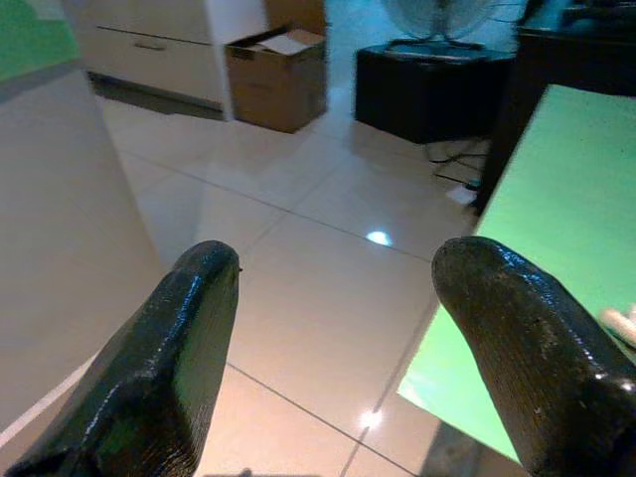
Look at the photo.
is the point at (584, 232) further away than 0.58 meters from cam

No

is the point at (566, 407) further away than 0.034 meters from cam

Yes

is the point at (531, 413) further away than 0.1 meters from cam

No

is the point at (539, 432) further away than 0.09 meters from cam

No

